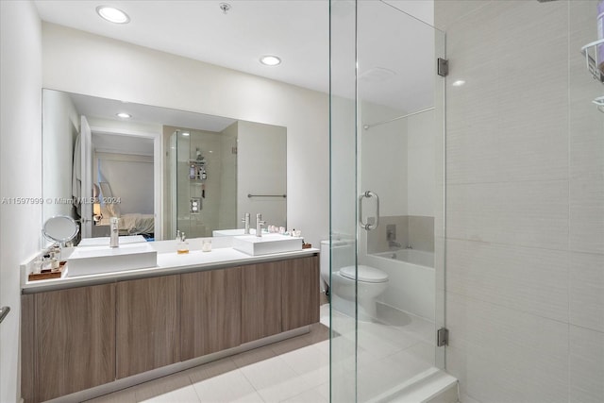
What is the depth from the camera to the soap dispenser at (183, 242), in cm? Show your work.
Opposite edges: (182, 231), (183, 254)
Physical size parallel to the image plane ≈ 19.8 cm
Size in the image = √((183 - 182)² + (254 - 231)²) = 23 px
Focal length ≈ 290 px
Distance = focal length · physical size / size in the image = 290 · 19.8 / 23 = 249.7 cm
